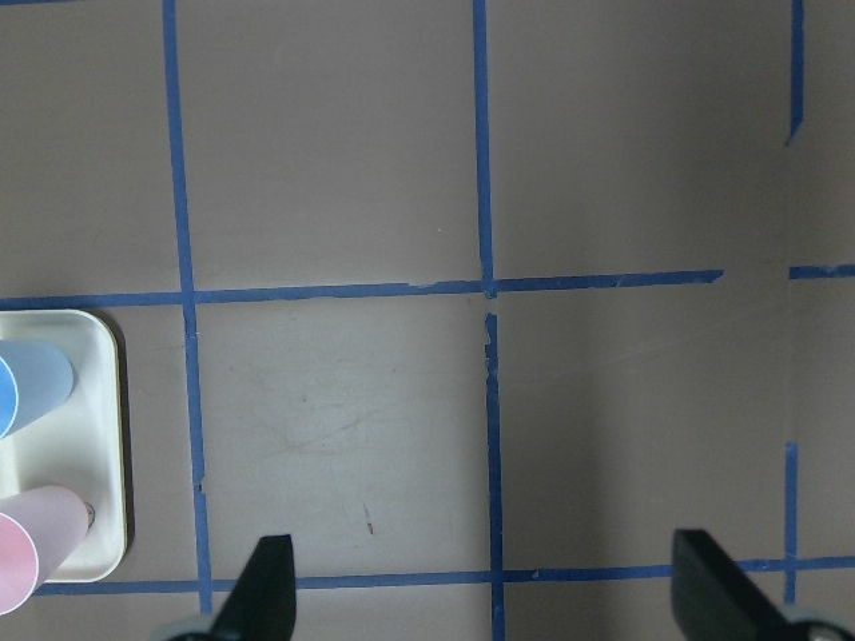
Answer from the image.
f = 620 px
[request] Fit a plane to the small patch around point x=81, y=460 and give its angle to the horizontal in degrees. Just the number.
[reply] 1
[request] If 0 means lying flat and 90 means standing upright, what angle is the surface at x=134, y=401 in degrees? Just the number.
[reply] 0
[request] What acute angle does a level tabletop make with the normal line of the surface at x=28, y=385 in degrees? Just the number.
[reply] 9
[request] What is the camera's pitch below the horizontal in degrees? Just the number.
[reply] 86
